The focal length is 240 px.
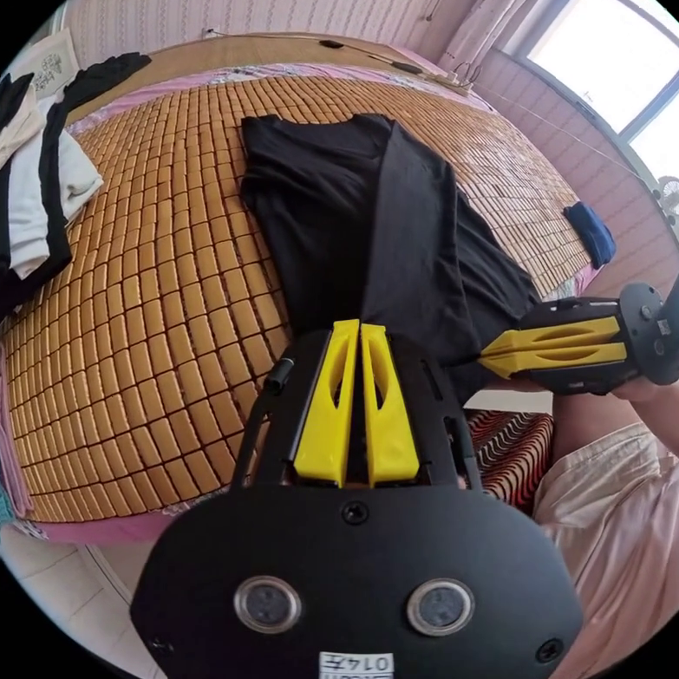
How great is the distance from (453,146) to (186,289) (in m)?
0.81

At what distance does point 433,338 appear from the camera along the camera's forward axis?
12.90 inches

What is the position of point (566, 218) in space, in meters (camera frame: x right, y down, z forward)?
(0.891, -0.469, 0.609)

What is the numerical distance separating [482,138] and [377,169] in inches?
29.07

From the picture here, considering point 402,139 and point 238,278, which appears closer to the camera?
point 238,278

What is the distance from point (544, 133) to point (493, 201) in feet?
5.92

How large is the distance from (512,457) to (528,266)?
0.42m

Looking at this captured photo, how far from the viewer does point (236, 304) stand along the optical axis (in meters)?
0.29

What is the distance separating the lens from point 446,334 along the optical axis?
334 millimetres

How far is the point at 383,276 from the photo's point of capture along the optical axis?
324 millimetres

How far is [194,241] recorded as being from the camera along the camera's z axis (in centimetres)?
29.9

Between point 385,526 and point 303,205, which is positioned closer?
point 385,526

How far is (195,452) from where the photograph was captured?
237mm

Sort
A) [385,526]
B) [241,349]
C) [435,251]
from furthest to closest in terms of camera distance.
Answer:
1. [435,251]
2. [241,349]
3. [385,526]

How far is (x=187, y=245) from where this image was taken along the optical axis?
295mm

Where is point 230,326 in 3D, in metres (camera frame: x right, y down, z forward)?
(-0.134, -0.014, 0.283)

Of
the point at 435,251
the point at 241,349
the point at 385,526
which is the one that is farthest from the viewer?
the point at 435,251

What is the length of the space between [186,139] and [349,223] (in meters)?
0.43

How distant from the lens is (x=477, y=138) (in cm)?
62.3

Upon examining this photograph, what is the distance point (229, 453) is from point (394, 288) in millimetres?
294

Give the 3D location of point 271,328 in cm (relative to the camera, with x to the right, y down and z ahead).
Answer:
(-8.3, -1.3, 29.4)

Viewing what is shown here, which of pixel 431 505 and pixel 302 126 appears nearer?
pixel 431 505

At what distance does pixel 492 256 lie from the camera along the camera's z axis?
400mm
